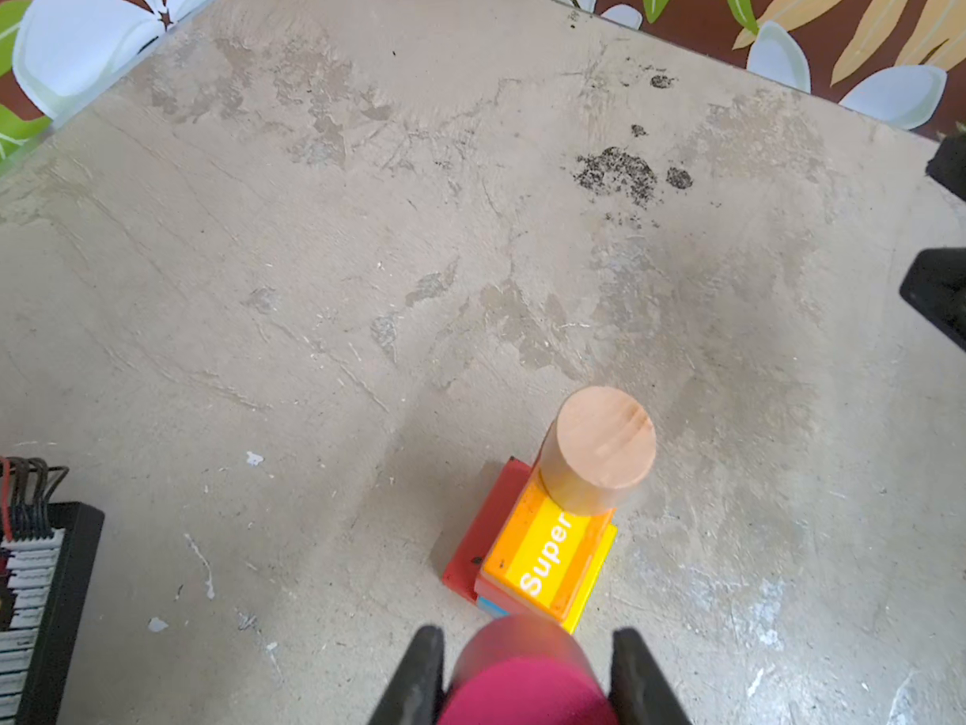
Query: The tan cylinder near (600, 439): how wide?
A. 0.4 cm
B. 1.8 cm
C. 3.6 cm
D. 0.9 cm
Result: C.
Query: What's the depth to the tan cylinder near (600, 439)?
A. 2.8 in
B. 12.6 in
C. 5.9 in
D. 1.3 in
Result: C.
